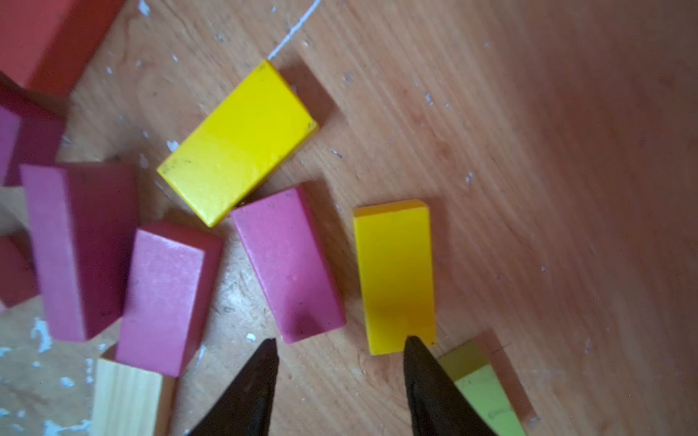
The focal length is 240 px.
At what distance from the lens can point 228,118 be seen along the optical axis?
0.297 feet

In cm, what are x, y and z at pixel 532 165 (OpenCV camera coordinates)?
(8.6, -2.1, 11.1)

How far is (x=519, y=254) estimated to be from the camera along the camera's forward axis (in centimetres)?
11.8

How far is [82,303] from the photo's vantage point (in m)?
0.090

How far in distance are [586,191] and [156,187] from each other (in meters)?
0.196

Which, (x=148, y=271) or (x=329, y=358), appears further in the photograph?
(x=329, y=358)

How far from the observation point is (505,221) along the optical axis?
0.115 meters

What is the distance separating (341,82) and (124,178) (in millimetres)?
97

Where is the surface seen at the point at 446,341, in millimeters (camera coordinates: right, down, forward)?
(54, 62, 127)

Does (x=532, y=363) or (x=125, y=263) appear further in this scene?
(x=532, y=363)

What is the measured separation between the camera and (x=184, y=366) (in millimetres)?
114

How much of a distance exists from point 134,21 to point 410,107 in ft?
0.381

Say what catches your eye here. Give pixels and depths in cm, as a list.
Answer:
- magenta block (287, 260): 10.1 cm
- green block (487, 392): 11.6 cm
- orange-yellow block (395, 275): 10.5 cm

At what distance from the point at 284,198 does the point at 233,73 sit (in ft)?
0.175

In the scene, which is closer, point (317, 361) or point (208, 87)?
point (208, 87)

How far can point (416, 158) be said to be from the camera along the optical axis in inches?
4.31

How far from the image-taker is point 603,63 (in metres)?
0.103

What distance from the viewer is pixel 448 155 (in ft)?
0.359
